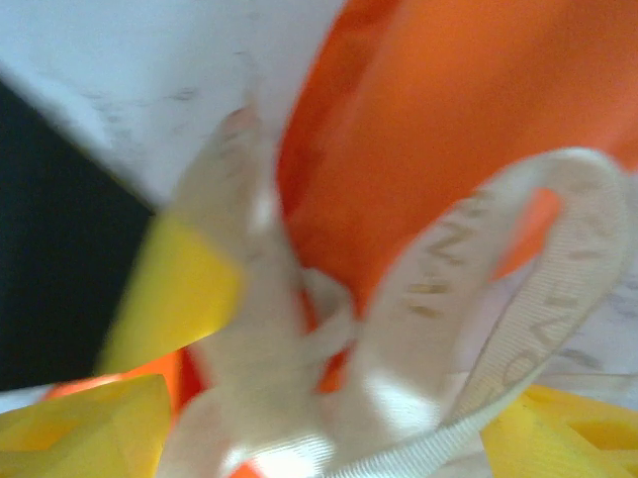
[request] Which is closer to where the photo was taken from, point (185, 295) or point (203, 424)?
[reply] point (185, 295)
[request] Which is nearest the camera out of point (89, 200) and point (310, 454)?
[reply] point (89, 200)
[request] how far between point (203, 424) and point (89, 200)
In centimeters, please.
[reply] 6.9 cm
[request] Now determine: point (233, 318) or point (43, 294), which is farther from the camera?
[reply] point (233, 318)
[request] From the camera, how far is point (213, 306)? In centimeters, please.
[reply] 9.6 cm
